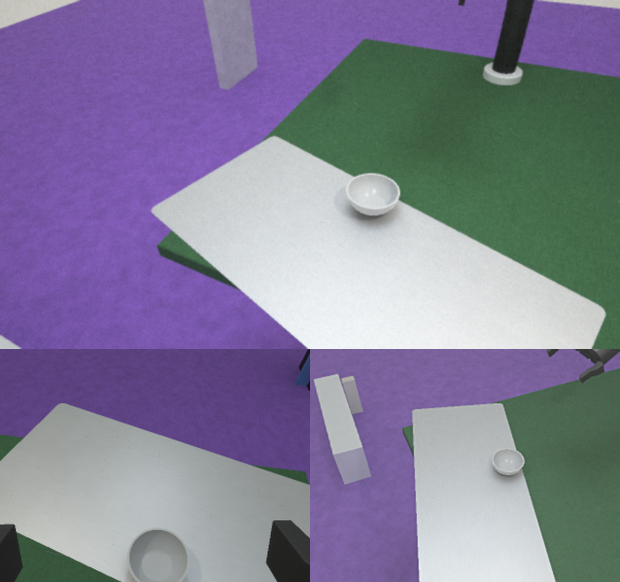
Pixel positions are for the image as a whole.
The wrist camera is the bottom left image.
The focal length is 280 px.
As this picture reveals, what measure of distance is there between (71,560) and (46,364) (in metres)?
2.299

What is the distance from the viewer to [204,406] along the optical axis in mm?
2096

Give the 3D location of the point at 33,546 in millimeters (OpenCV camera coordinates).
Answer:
(-188, 124, 429)

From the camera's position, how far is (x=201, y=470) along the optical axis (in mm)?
539

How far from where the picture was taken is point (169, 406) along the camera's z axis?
2.064 meters

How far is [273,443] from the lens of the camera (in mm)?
1893

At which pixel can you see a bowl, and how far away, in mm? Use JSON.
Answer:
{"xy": [158, 560], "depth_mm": 424}

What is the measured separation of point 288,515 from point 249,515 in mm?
68

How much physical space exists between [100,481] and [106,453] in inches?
2.65

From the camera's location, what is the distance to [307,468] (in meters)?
1.770

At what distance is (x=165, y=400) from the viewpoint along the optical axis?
83.04 inches

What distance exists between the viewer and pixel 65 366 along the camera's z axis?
2315mm

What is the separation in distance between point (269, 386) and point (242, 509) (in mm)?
2118

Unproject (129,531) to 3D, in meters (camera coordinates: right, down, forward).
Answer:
(-0.042, 0.106, 0.453)

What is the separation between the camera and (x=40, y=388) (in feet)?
6.916

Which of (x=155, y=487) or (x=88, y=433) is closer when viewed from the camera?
(x=155, y=487)
